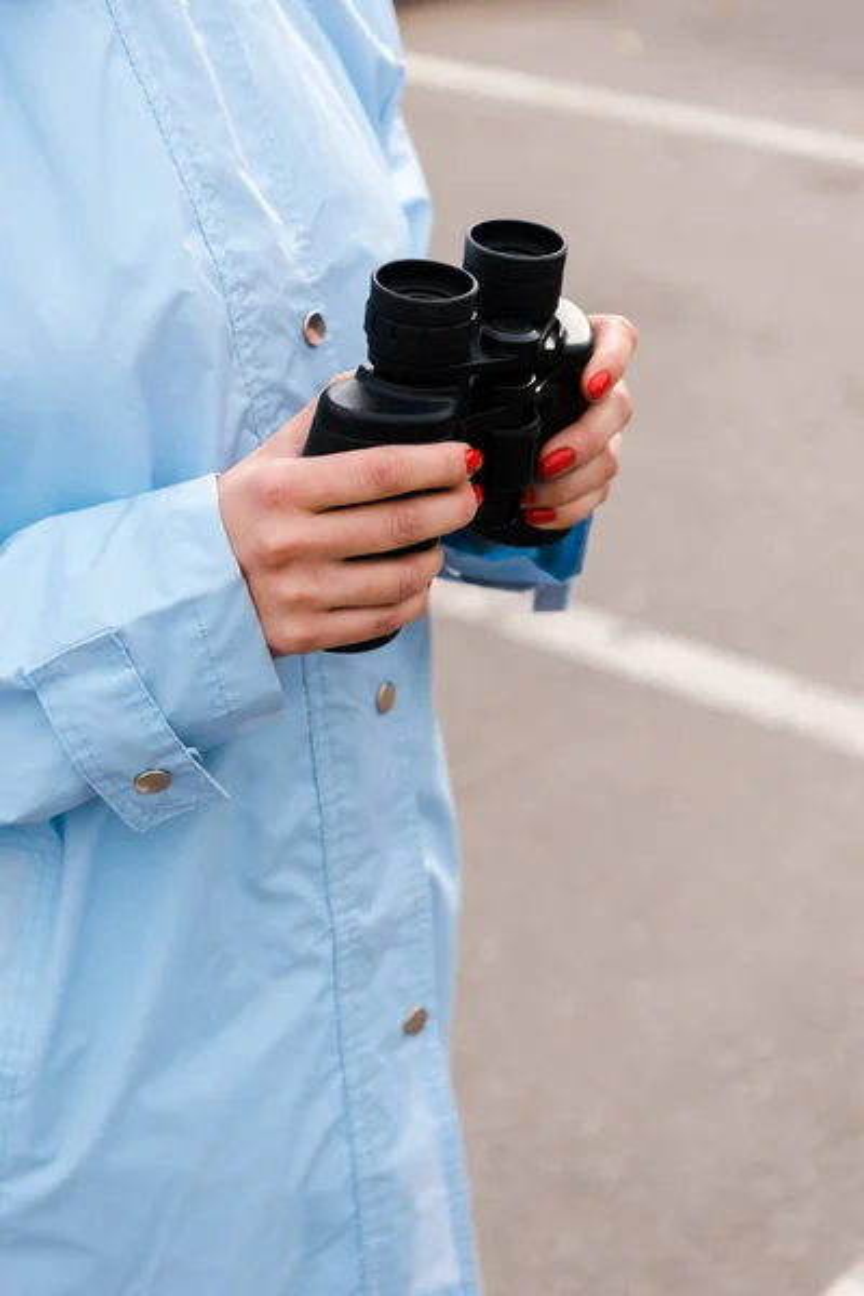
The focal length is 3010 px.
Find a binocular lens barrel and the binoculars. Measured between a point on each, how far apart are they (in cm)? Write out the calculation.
Binocular lens barrel: at (420, 316), depth ≈ 115.2 cm
Binoculars: at (469, 368), depth ≈ 120.4 cm
Difference across the image ≈ 2.5 cm
Depth difference = 120.4 - 115.2 = 5.2 cm
Straight-line distance = √(difference across the image² + depth difference²) = √(2.5² + 5.2²) = 5.8 cm
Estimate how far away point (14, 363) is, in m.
1.132
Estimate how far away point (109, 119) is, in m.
1.161
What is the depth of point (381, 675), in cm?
130.1
